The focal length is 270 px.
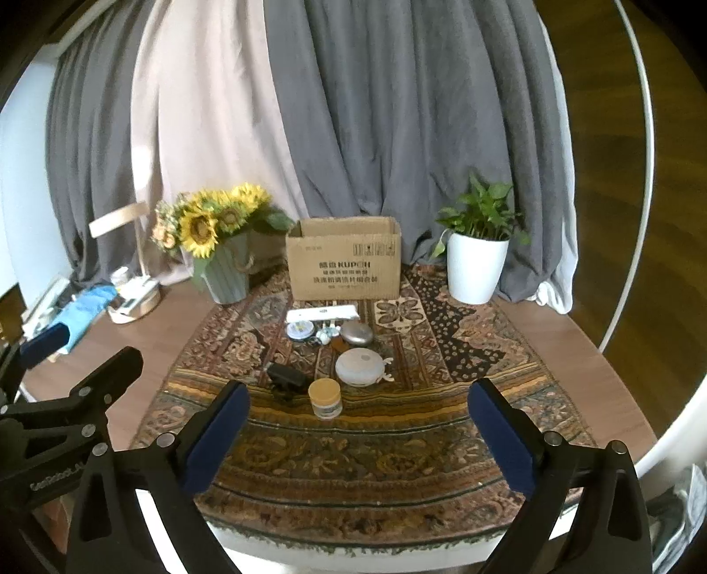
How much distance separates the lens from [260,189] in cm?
54.5

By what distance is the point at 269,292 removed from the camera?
641 millimetres

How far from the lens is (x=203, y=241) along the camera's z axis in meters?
0.45

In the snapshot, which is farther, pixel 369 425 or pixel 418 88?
pixel 418 88

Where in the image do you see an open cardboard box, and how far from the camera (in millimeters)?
(343, 264), 548 millimeters

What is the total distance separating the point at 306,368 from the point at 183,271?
613 mm

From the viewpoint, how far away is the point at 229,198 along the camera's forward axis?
48.0cm

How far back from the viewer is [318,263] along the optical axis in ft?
1.80

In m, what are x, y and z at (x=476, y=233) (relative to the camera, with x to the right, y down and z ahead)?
(0.251, -0.148, 0.527)

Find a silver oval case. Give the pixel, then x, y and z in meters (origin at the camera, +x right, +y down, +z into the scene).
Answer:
[357, 334], at (-0.001, 0.052, 0.456)

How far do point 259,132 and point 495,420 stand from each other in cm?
70.5

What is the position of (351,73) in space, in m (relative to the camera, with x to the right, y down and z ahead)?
(-0.014, -0.509, 0.446)

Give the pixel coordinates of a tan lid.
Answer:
[324,398]

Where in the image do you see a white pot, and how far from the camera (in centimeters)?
(476, 261), 51.4 centimeters

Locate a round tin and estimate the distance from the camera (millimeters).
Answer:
(300, 330), 476 millimeters

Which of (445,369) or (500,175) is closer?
(445,369)

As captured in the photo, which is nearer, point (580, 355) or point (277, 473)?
point (277, 473)

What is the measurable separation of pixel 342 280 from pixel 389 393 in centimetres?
27.8

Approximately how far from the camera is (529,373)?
1.229 feet

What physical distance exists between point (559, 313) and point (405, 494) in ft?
1.82

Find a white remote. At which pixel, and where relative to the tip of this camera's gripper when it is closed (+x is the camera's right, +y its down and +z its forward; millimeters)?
[322, 315], offset (-70, -13, 400)

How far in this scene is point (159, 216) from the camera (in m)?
0.45

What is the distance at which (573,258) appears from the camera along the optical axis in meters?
0.48
